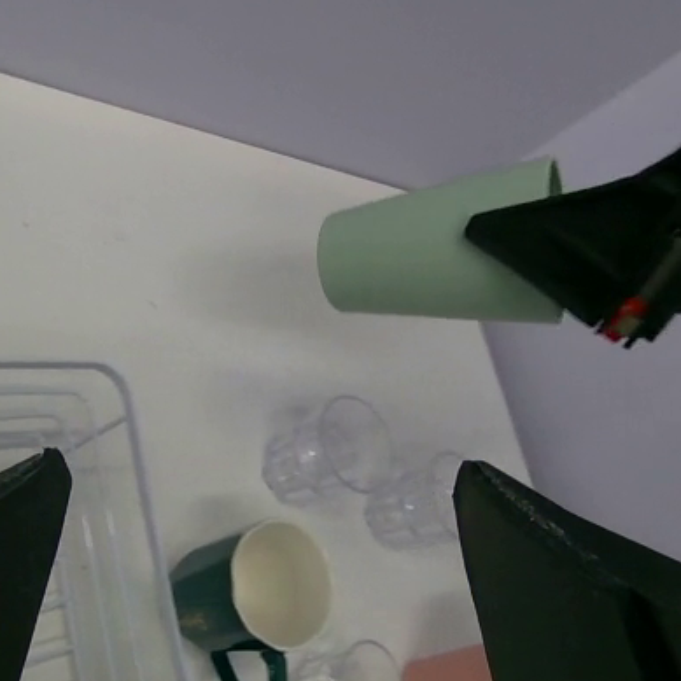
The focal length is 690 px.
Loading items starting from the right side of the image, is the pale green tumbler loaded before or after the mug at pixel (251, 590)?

Before

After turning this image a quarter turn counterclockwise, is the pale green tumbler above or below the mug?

Above

